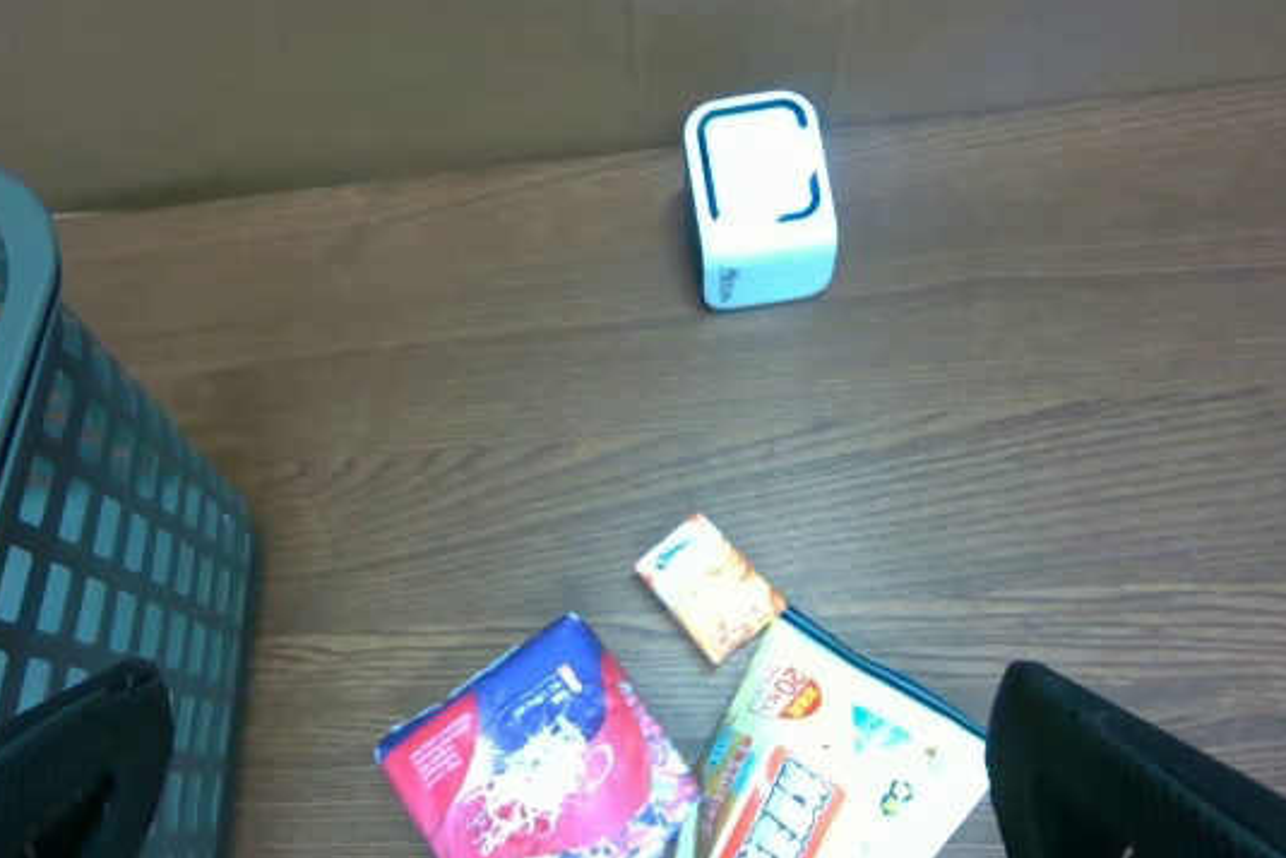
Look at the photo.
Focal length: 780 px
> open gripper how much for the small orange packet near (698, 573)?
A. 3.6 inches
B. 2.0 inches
B
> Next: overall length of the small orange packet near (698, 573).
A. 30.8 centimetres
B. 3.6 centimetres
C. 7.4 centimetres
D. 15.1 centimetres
C
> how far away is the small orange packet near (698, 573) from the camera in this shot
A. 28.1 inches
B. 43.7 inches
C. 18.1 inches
C
